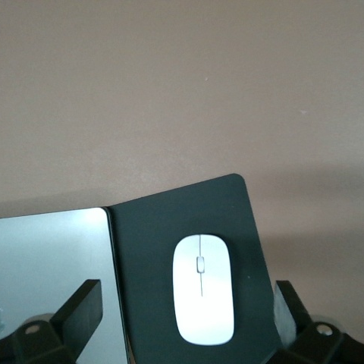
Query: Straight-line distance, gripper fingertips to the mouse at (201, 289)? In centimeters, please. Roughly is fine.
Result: About 13 centimeters
